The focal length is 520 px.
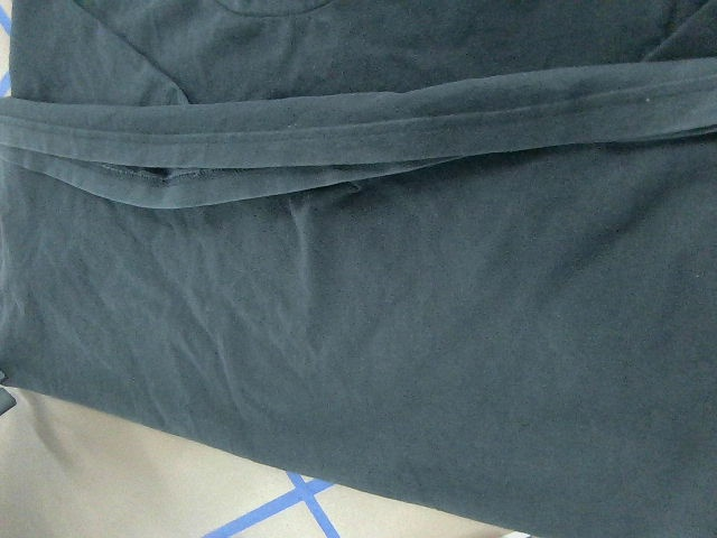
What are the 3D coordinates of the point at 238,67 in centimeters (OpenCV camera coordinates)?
(-7.7, -12.6, 32.8)

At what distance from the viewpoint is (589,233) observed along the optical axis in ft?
0.890

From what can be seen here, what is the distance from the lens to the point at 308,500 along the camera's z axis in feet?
1.218

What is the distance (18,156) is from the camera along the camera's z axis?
1.360ft

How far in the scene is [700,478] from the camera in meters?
0.265

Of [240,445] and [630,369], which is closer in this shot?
[630,369]

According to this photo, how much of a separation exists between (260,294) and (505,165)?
0.587 ft

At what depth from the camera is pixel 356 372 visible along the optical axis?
0.335 meters

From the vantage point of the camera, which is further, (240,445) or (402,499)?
(240,445)

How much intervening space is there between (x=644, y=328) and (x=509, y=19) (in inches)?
6.90

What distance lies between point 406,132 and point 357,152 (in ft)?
0.101

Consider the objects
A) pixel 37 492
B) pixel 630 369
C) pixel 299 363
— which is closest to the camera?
pixel 630 369

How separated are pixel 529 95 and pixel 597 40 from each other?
4.0 centimetres

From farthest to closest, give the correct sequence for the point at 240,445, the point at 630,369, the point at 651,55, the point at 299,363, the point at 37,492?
the point at 37,492, the point at 240,445, the point at 299,363, the point at 630,369, the point at 651,55

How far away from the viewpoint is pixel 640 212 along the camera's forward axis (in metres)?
0.262

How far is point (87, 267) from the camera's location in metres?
0.405

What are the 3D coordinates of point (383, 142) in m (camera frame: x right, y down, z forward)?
(0.014, -0.072, 0.298)

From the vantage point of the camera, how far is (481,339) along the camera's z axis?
30.1 centimetres

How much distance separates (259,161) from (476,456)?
8.92 inches

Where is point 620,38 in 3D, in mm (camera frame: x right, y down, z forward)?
(127, -112, 252)

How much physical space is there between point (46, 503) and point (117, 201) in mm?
309

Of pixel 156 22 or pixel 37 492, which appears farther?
pixel 37 492

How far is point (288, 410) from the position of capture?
360 mm
